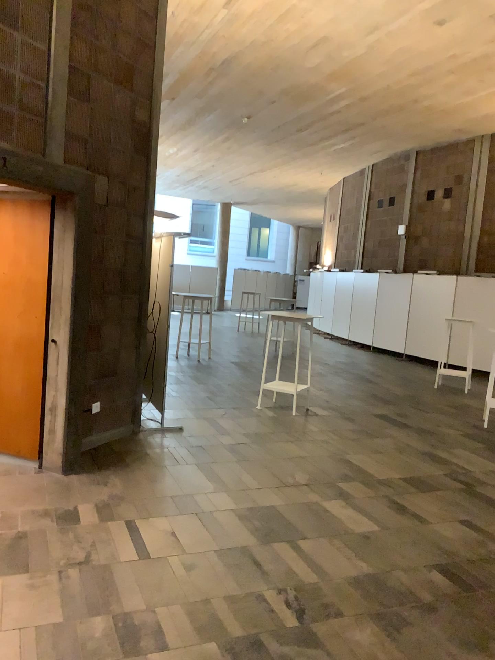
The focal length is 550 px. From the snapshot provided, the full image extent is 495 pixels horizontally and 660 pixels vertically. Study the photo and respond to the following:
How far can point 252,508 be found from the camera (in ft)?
12.3

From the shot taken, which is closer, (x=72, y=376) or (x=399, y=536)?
(x=399, y=536)

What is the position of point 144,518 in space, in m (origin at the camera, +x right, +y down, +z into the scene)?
(-0.64, 1.23, 3.47)

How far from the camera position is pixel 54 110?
4.04 m

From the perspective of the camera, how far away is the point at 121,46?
4609 millimetres

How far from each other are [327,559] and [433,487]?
5.43ft

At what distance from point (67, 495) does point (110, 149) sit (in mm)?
2806

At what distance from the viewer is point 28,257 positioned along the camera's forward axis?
418cm

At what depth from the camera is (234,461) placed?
464 centimetres

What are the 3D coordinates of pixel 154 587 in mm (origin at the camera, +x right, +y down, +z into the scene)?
(-453, 1307, 2717)

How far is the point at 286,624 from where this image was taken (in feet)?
8.28

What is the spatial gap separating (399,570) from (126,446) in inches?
104

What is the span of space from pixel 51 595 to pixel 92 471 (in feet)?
5.36

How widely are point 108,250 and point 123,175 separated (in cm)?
69

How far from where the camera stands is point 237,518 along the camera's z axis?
3.57 meters

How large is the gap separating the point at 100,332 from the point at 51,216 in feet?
3.74

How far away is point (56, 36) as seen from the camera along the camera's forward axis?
4.00 meters

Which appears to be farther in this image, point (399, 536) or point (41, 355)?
point (41, 355)

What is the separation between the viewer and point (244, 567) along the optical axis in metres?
2.97

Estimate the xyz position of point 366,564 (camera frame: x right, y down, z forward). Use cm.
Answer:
(67, 136, 311)
